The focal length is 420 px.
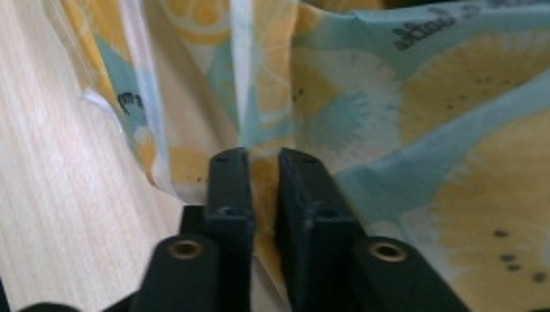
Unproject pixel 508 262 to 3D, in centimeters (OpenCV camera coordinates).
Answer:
(5.4, 2.5, 10.7)

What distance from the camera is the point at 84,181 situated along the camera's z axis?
4.86 inches

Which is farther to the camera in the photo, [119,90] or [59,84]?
[59,84]

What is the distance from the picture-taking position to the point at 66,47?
0.132 m

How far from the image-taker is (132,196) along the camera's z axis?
12.3 centimetres

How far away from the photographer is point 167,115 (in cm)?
10.6

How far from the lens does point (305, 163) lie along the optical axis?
9.2cm

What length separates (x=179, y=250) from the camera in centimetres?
6.8

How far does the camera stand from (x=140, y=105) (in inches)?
3.97

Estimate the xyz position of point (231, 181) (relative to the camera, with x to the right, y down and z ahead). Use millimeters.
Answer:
(-9, 5, 84)

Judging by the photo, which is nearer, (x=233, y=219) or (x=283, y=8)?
(x=233, y=219)

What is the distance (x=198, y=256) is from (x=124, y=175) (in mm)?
68

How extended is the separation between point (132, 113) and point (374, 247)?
0.066 metres

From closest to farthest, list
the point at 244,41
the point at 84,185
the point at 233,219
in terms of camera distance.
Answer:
the point at 233,219
the point at 244,41
the point at 84,185

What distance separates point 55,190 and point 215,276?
8.5 cm

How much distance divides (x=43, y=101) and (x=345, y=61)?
9.6 centimetres

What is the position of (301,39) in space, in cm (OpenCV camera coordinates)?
(0.7, -3.2, 11.6)

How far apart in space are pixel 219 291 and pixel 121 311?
15mm

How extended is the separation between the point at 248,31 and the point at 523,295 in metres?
0.089

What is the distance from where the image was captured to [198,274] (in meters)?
0.061

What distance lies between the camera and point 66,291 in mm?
116

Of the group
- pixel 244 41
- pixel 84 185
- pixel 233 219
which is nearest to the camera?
pixel 233 219

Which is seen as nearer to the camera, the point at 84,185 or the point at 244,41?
the point at 244,41
